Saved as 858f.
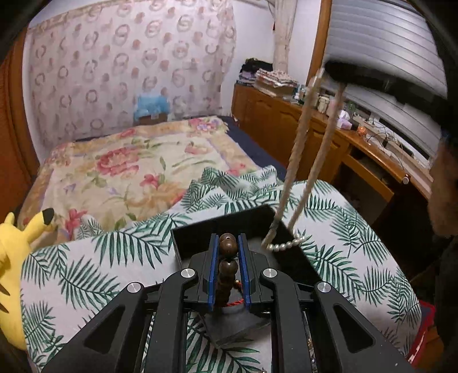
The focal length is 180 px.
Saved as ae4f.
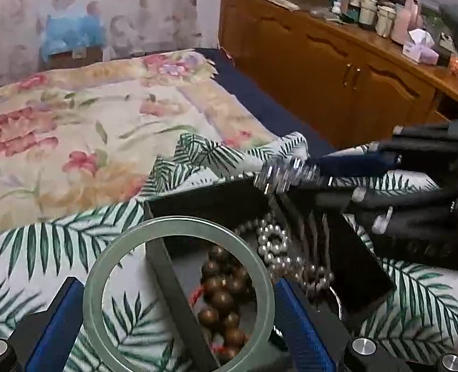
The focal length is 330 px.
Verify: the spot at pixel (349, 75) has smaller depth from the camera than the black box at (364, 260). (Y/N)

N

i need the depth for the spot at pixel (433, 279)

Roughly 0.271 meters

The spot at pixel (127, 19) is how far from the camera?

Roughly 1.730 meters

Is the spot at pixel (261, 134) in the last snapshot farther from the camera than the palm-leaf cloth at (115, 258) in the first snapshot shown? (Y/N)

Y

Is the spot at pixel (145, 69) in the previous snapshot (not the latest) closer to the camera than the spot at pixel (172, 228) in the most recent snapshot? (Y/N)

N

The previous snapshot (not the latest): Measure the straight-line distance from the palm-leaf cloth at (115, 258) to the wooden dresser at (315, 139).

Roughly 1.370 meters

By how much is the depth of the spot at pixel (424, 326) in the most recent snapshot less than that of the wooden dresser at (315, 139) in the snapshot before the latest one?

0.944 meters

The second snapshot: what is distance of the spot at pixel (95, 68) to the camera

Roughly 1.163 meters

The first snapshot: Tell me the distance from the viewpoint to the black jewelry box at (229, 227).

Roughly 0.216 meters

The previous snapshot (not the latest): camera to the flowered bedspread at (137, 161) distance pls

Roughly 0.828 meters

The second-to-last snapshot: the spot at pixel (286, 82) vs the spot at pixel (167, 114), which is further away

The spot at pixel (167, 114)

